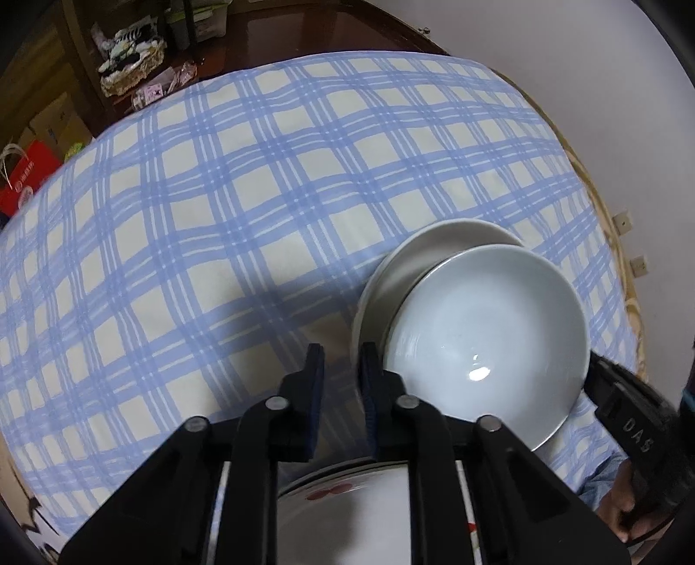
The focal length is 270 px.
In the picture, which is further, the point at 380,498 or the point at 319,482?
the point at 380,498

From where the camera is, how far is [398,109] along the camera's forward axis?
20.7 centimetres

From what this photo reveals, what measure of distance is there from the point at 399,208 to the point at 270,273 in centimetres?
10.1

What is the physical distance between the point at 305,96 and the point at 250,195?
4.36 inches

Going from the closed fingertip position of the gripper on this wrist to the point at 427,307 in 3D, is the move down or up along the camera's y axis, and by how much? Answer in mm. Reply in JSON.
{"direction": "up", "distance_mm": 23}

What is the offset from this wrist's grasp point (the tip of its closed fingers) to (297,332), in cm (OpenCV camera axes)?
(-2.7, -0.6, 2.3)

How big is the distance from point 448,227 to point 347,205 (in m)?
0.074

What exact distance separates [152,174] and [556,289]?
28.2cm

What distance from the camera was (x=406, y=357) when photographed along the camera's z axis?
12.4 centimetres

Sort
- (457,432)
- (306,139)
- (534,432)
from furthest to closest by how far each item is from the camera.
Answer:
1. (306,139)
2. (534,432)
3. (457,432)

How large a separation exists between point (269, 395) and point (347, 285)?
8.2cm

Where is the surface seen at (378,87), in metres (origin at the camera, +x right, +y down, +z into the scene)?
(0.033, -0.190, 0.209)

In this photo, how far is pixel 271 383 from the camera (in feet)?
0.477

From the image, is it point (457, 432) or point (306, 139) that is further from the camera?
point (306, 139)

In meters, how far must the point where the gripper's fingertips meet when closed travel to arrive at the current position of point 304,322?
0.036

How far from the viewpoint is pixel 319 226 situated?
17.2 cm

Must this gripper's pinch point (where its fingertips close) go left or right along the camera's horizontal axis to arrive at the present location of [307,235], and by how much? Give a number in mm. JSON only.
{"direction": "left", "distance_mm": 24}

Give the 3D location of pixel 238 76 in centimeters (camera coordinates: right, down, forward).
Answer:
(-10.3, -20.1, 18.8)

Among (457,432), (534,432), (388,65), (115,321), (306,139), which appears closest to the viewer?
(457,432)

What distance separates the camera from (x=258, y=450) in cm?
5.5

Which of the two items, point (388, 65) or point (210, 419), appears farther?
point (388, 65)

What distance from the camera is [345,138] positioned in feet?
0.632

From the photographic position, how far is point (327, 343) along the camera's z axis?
0.156 m

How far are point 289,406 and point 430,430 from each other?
0.042m

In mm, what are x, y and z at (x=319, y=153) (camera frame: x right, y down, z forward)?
(-19, -98, 187)

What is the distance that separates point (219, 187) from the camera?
16.8 cm

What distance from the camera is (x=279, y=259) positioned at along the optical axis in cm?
16.3
